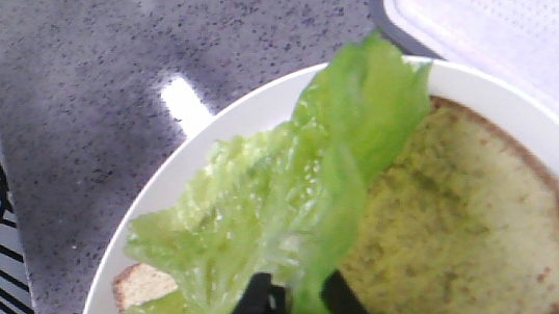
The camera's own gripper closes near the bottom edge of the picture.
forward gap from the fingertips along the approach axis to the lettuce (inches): 0.7
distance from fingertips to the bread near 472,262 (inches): 2.0
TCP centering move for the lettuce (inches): left: 0.2 and up: 0.7
